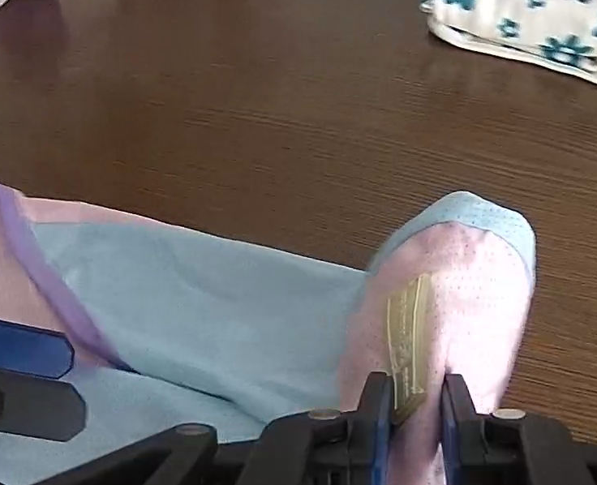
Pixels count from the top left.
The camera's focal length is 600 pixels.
* **foreground pick, the brown table seen at (335, 82) vs the surface at (312, 21):** The brown table seen at (335, 82).
* **closer to viewer the surface at (154, 353) vs the surface at (292, 436):** The surface at (292, 436).
* **the surface at (105, 431) range from camera:** 224 millimeters.
